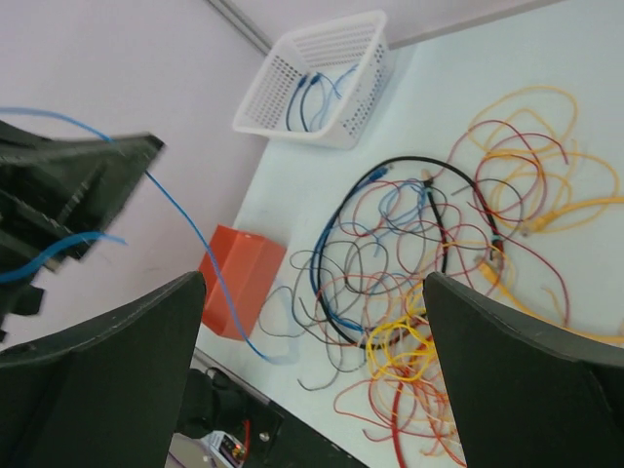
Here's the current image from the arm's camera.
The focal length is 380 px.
From where this photo was taken, how far away is the spot at column 424, row 92?
Answer: approximately 0.655 m
How far back from the lens is the spot at column 597, row 62?
Answer: approximately 0.476 m
Let me check the distance from the spot at column 597, row 62 to the spot at column 222, row 146.
Answer: approximately 0.721 m
For the log: distance between the spot at column 202, row 430 and the spot at column 133, row 56?
Answer: approximately 0.704 m
Out of the spot at column 202, row 430 and the spot at column 222, row 146, which is closer in?
Answer: the spot at column 202, row 430
Please determine whether the spot at column 375, row 186 is closer to the camera than the spot at column 194, row 215. (yes/no)
Answer: yes
